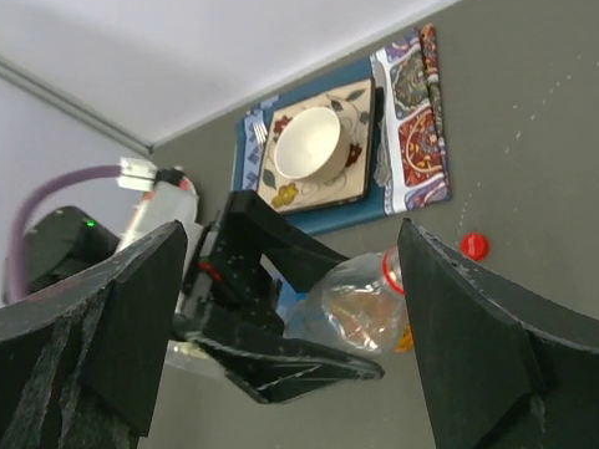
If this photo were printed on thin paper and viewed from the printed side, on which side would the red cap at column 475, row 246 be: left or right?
right
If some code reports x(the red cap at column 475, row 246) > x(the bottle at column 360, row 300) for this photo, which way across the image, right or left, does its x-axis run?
right
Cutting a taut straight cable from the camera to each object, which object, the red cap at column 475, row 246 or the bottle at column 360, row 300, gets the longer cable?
the red cap
